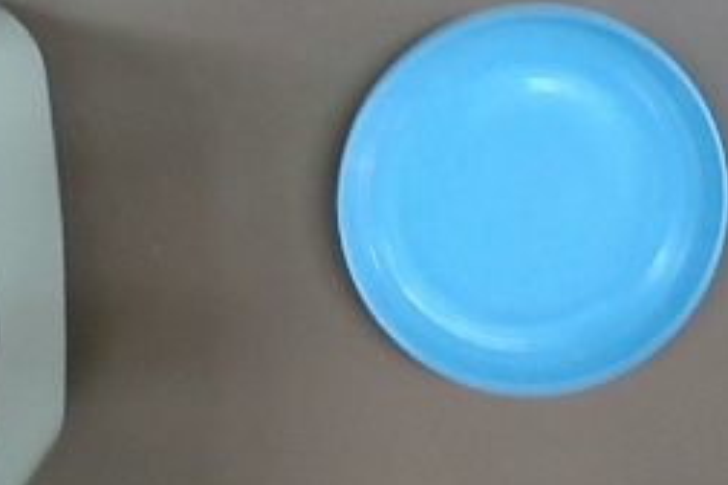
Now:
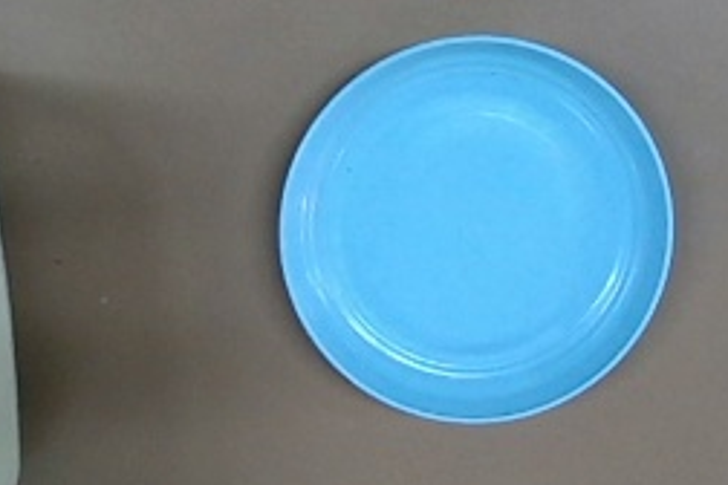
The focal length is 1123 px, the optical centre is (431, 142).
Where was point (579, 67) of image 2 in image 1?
[645, 45]
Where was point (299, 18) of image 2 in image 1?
out of view
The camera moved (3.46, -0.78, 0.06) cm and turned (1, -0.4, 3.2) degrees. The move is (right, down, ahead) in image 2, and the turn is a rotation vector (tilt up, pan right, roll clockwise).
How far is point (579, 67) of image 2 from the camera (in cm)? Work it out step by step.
Match in image 1: (645, 45)
Lens distortion: small
Without the rotation = (645, 45) rotated by (-1, 0.4, -3.2) degrees = (648, 53)
Parallax in x = 648 - 579 = 69 px
Pixels from centre = 648 - 431 = 217 px
Depth = (focal length * move right - pixels from centre * move ahead) / parallax = (1123 * 3.46 - 217 * 0.06) / 69 = (3885.58 - 13.02) / 69 = 3872.56 / 69 = 56.1 cm
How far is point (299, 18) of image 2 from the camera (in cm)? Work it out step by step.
Match in image 1: out of view, so can't triangulate
Estimated depth: about 56.8 cm
